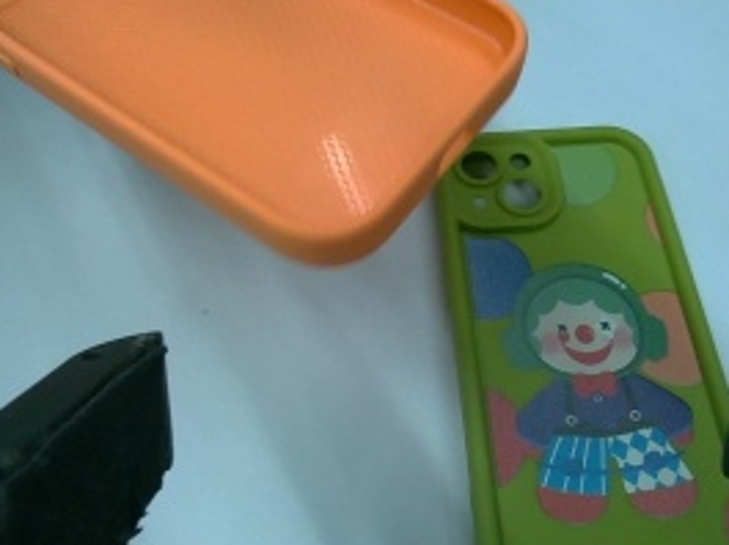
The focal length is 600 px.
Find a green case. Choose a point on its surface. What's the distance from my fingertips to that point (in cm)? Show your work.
Where the fingertips would meet: at (434, 356), depth ≈ 11.2 cm
Green case: at (617, 524), depth ≈ 15.4 cm
Forward = object depth - fingertip depth = 15.4 - 11.2 = 4.2 cm
Right of the fingertips ≈ 5.1 cm
Down from the fingertips ≈ 4.7 cm
Straight-line distance = √(forward² + right² + down²) = √(4.2² + 5.1² + 4.7²) = 8.1 cm
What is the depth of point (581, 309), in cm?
18.0
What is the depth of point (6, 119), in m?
0.238
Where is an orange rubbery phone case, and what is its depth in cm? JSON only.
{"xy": [301, 94], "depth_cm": 13.3}
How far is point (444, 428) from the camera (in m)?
0.177
